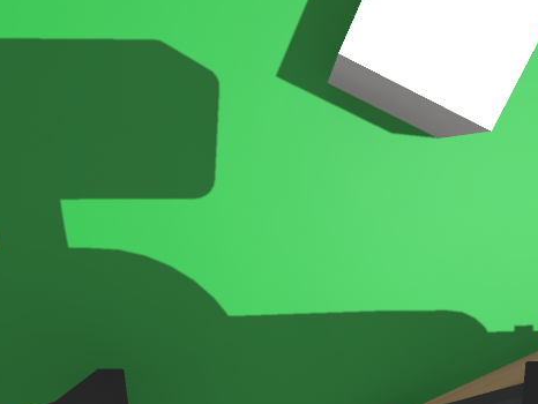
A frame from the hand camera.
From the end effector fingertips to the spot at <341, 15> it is 9 centimeters.
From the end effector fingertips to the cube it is 8 centimeters.
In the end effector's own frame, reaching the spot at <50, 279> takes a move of 7 centimeters to the left, 3 centimeters up and 1 centimeter forward.
